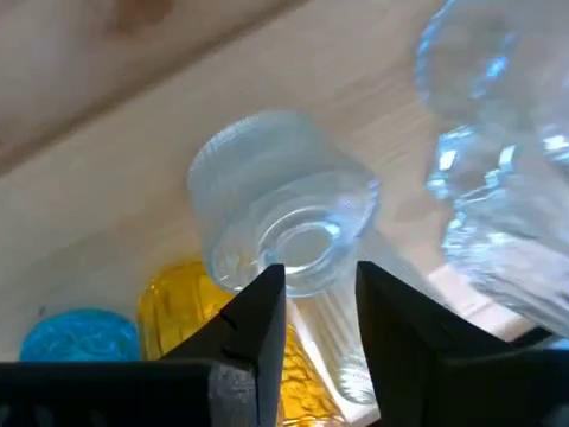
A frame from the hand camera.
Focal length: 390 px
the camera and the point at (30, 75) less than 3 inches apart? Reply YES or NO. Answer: NO
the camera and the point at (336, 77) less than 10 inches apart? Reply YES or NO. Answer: YES
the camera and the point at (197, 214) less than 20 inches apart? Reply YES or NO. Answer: YES
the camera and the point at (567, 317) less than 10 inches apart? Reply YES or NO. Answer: YES
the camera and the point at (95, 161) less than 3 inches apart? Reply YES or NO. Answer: NO
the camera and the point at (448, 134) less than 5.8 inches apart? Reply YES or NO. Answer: NO
